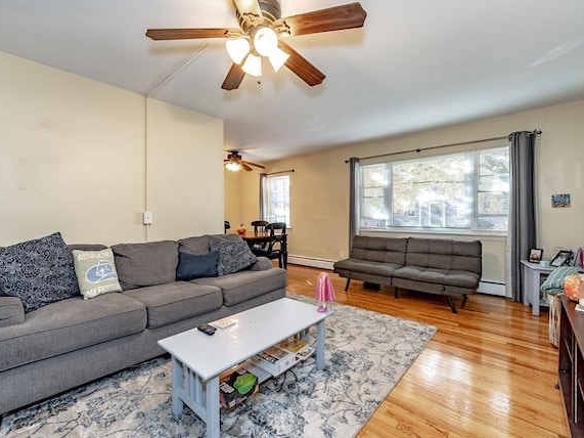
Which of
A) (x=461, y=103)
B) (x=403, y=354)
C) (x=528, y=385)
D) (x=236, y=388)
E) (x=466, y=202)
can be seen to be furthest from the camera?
(x=466, y=202)

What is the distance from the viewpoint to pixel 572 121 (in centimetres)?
338

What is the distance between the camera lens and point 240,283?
9.03ft

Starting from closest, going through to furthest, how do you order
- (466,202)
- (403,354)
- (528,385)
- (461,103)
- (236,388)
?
1. (236,388)
2. (528,385)
3. (403,354)
4. (461,103)
5. (466,202)

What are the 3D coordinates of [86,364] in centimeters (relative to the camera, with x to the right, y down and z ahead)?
(-132, 94, 180)

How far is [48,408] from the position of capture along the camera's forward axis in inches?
65.6

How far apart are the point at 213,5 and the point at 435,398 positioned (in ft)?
9.29

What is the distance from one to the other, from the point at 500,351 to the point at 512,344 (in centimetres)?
23

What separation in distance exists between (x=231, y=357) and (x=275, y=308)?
0.78 metres

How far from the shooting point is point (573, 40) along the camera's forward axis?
2.14 metres

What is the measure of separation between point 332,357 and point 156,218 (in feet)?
7.87

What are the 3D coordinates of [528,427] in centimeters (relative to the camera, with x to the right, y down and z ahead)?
(128, 113, 156)

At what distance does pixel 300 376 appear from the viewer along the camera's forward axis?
2020 millimetres

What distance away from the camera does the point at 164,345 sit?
1609mm

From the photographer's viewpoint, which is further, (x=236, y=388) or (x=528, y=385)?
(x=528, y=385)

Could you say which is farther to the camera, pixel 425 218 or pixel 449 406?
pixel 425 218

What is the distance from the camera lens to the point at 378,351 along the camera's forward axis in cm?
239

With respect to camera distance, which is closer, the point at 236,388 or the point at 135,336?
the point at 236,388

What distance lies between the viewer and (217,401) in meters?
1.38

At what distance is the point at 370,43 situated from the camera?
216cm

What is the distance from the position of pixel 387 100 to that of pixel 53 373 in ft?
12.3

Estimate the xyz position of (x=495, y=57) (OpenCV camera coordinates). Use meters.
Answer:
(1.69, -1.34, 2.38)

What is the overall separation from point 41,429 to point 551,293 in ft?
12.8
